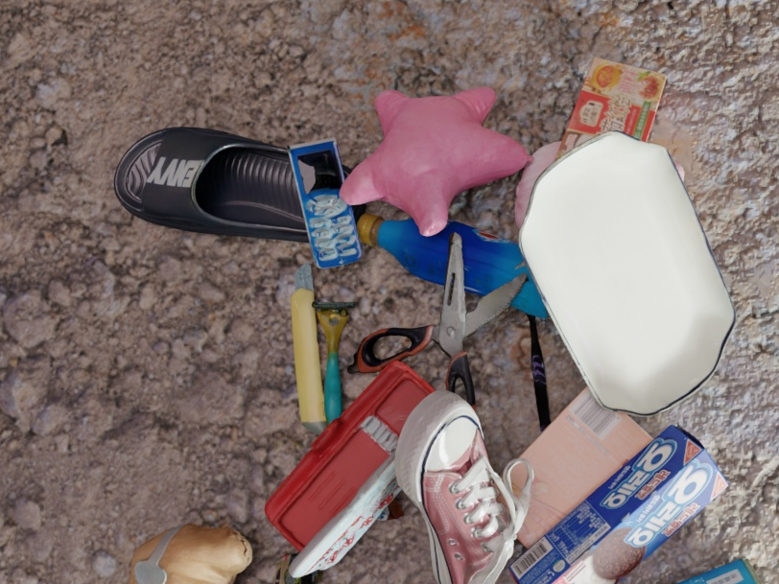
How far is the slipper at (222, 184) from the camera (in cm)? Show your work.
Opposite edges: (114, 177), (298, 191)
Physical span parallel to the image plane ≈ 18.6 cm
Apparent span = sqrt((298 - 114)^2 + (191 - 177)^2) = 185 px
Focal length ≈ 880 px
Distance = focal length * physical span / apparent span = 880 * 18.6 / 185 = 88.5 cm
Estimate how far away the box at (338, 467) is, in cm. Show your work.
Opposite edges: (428, 383), (292, 545)
Physical span parallel to the image plane ≈ 19.3 cm
Apparent span = sqrt((428 - 292)^2 + (545 - 383)^2) = 212 px
Distance = focal length * physical span / apparent span = 880 * 19.3 / 212 = 80.1 cm
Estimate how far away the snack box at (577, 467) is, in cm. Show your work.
Opposite edges: (517, 538), (642, 427)
Physical span parallel to the image plane ≈ 15.8 cm
Apparent span = sqrt((642 - 517)^2 + (538 - 427)^2) = 167 px
Distance = focal length * physical span / apparent span = 880 * 15.8 / 167 = 83.3 cm
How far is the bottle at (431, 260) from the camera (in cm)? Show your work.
Opposite edges: (356, 225), (533, 282)
Physical span parallel to the image plane ≈ 17.9 cm
Apparent span = sqrt((533 - 356)^2 + (282 - 225)^2) = 186 px
Distance = focal length * physical span / apparent span = 880 * 17.9 / 186 = 84.7 cm
